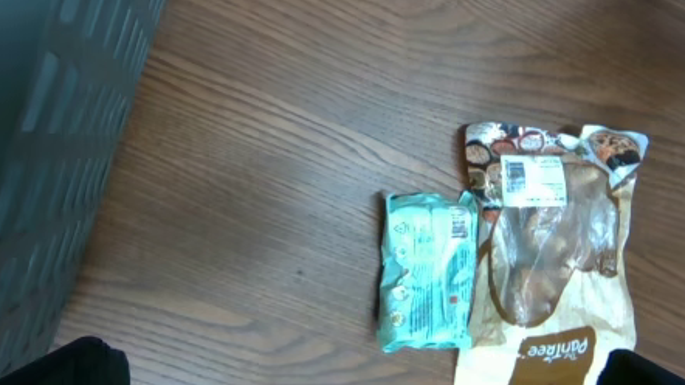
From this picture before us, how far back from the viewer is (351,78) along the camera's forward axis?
0.387 meters

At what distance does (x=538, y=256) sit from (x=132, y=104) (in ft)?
1.033

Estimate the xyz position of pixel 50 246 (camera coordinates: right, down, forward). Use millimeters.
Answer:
(-136, 25, 237)

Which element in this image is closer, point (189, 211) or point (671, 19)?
point (189, 211)

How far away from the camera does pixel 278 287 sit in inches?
15.28

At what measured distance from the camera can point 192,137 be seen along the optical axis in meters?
0.371

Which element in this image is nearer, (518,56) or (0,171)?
(0,171)

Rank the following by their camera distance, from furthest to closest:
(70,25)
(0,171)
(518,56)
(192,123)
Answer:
(518,56) → (192,123) → (70,25) → (0,171)

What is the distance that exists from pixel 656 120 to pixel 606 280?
15.1cm

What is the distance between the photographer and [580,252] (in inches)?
15.61

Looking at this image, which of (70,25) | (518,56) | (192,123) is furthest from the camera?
(518,56)

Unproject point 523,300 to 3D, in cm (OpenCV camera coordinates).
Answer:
(14.1, 8.4, 38.9)

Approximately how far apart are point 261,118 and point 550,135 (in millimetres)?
225

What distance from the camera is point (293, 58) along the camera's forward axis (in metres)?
0.379

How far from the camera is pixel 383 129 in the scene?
1.292 ft

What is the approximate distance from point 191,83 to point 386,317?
0.224m

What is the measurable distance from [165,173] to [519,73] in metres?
0.290

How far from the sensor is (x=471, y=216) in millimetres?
389

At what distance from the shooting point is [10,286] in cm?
19.2

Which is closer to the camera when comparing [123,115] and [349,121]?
[123,115]

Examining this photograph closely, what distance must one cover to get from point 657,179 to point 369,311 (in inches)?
11.13

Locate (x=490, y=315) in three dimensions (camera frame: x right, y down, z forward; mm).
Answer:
(116, 97, 391)

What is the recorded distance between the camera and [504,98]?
0.408m
